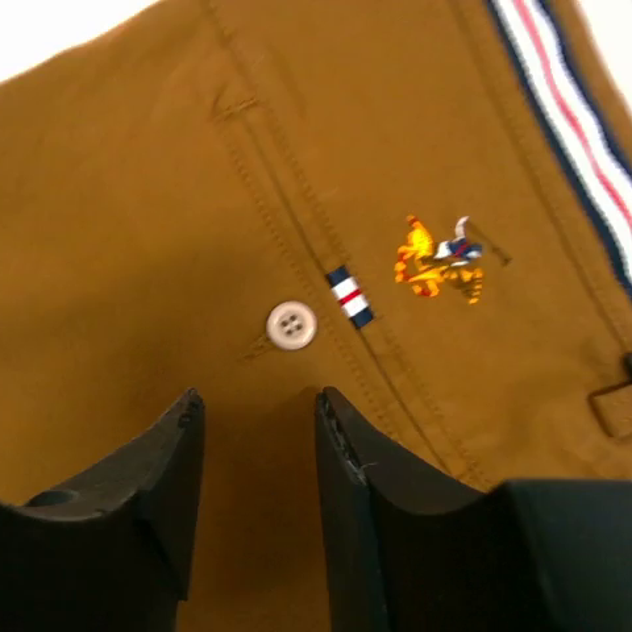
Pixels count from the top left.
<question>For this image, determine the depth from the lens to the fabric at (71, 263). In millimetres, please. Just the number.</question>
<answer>155</answer>
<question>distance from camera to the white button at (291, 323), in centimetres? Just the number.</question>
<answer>15.5</answer>
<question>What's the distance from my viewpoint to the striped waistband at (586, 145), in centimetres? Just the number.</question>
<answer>14.8</answer>
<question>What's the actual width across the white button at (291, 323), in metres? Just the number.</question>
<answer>0.015</answer>
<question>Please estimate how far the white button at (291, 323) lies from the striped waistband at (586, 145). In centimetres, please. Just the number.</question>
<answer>10.0</answer>
